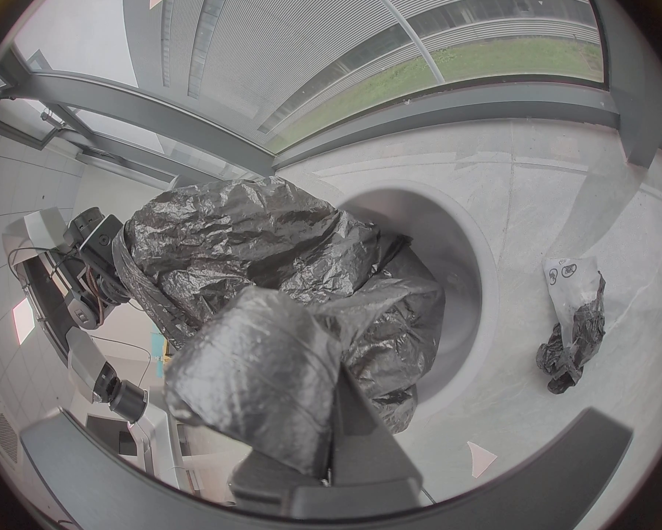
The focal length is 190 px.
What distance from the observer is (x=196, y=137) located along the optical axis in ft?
2.493

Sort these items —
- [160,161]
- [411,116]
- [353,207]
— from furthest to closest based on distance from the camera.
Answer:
[160,161], [411,116], [353,207]

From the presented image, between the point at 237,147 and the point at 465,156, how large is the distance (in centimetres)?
109.5

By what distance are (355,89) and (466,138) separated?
348mm

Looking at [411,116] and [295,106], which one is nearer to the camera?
[411,116]

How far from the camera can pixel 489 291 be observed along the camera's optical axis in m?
0.098

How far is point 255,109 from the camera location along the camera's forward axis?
2.093ft

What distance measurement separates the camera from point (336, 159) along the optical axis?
0.660 meters

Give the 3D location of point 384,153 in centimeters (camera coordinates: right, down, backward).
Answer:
(15.7, -32.1, -49.7)

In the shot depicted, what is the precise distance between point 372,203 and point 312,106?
2.056 feet

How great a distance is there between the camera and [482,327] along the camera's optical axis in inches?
3.78

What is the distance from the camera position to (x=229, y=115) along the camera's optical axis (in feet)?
2.291

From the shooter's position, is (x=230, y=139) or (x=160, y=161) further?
(x=160, y=161)

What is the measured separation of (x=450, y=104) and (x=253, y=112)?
767 mm

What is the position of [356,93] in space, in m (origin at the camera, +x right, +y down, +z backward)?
(0.082, -0.515, -0.456)

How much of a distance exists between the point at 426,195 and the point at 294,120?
2.615 feet

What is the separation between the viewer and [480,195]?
0.301 meters

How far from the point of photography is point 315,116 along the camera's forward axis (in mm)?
618

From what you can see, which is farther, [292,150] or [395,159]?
[292,150]

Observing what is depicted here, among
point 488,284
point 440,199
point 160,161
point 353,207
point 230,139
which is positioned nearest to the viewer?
point 488,284

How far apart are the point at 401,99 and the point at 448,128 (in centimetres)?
16.9

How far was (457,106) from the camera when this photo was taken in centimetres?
30.2

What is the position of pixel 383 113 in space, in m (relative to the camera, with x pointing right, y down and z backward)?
(0.160, -0.447, -0.465)
